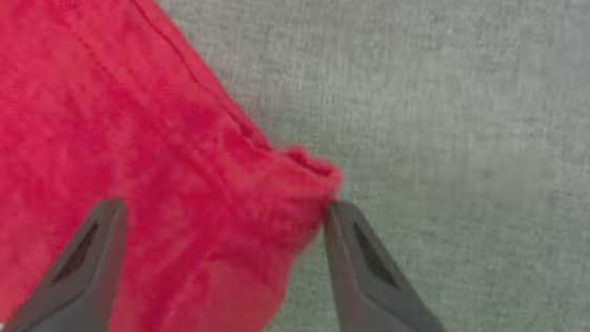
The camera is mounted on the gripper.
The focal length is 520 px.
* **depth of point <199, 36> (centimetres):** 13.3
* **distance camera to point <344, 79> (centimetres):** 13.9
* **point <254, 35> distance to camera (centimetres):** 13.5
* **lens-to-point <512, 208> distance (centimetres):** 14.7
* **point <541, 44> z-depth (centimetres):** 14.7
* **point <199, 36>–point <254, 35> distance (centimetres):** 1.5
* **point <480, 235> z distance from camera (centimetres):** 14.6
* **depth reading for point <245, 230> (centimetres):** 12.7
